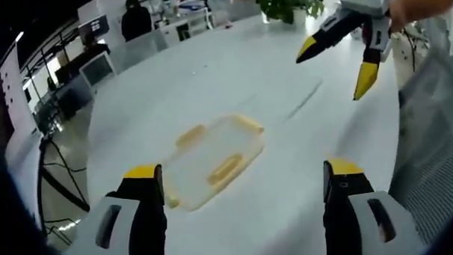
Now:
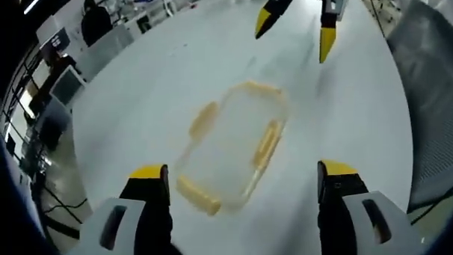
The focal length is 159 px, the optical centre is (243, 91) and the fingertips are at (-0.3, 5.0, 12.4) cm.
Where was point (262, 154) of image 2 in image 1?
[218, 177]
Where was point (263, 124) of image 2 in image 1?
[229, 154]
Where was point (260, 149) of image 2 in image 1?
[216, 173]
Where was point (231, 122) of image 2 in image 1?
[211, 145]
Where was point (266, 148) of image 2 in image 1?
[224, 173]
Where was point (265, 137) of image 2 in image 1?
[224, 165]
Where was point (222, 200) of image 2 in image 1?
[181, 200]
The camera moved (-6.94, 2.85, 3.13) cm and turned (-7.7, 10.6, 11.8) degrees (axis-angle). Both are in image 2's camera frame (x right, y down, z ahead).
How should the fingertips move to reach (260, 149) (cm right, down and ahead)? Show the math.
Same point in image 1: (216, 173)
Lens distortion: large, but it has little effect on this depth
Without the rotation = (216, 173) rotated by (7.7, -10.6, -11.8) degrees = (202, 157)
Parallax in x = 202 - 260 = -58 px
Pixels from centre = 202 - 243 = -41 px
Depth = (focal length * move right - pixels from centre * move ahead) / parallax = (159 * (-6.94) - (-41) * 3.13) / (-58) = (-1103.46 - (-128.33)) / (-58) = -975.13 / (-58) = 16.8 cm
Right of the camera ~ 1.9 cm
Down from the camera ~ 6.5 cm
Offset = (right, down, depth) - fingertips = (1.9, 6.5, 16.8) - (-0.3, 5.0, 12.4) = (2.2, 1.5, 4.4) cm
Between the fingers? no
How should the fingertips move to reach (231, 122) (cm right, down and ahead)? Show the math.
Same point in image 1: (211, 145)
Lens distortion: small
Without the rotation = (211, 145) rotated by (7.7, -10.6, -11.8) degrees = (191, 133)
Parallax in x = 191 - 231 = -40 px
Pixels from centre = 191 - 243 = -52 px
Depth = (focal length * move right - pixels from centre * move ahead) / parallax = (159 * (-6.94) - (-52) * 3.13) / (-40) = (-1103.46 - (-162.76)) / (-40) = -940.7 / (-40) = 23.5 cm
Right of the camera = (x - centre x) * depth / focal length = (231 - 243) * 23.5 / 159 = -1.8 cm
Down from the camera = (y - centre y) * depth / focal length = (122 - 91) * 23.5 / 159 = 4.6 cm
Offset = (right, down, depth) - fingertips = (-1.8, 4.6, 23.5) - (-0.3, 5.0, 12.4) = (-1.5, -0.4, 11.1) cm
Between the fingers? no
